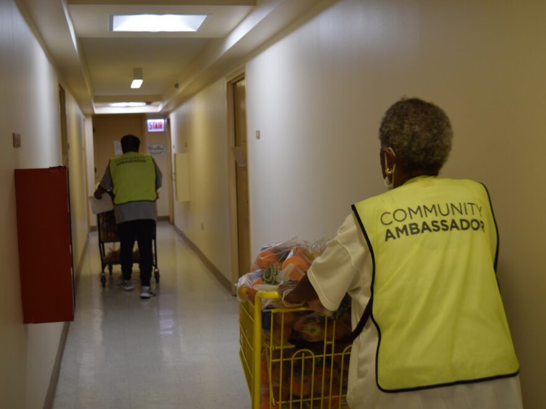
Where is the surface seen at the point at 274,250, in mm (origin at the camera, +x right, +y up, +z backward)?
(5, -184, -2477)

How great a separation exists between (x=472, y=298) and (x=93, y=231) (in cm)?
1216

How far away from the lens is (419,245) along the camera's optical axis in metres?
1.67

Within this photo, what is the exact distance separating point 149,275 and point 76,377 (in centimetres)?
247

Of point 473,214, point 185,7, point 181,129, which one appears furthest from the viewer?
point 181,129

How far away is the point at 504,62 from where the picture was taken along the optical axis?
6.72 feet

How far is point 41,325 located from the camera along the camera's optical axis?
12.0 feet

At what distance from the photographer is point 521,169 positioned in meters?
1.99

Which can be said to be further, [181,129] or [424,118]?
[181,129]

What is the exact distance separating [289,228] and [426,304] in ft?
10.3

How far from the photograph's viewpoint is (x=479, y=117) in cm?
220

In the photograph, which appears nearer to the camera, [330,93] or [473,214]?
[473,214]

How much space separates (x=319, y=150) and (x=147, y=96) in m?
9.07

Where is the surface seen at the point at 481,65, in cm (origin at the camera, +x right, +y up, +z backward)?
(73, 48, -218)

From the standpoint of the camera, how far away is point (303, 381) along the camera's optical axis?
2.17 meters

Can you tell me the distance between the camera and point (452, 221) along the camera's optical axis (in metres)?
1.70

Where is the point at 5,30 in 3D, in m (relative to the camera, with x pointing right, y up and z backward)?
(-1.24, 0.81, -2.89)

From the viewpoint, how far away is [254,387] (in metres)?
2.18

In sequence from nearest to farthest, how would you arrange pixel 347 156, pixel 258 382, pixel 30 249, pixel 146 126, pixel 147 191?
pixel 258 382, pixel 30 249, pixel 347 156, pixel 147 191, pixel 146 126

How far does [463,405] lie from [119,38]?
221 inches

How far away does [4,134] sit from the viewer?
8.98 feet

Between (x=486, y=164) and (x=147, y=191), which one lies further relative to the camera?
(x=147, y=191)

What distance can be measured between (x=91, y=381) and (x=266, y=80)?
280 centimetres
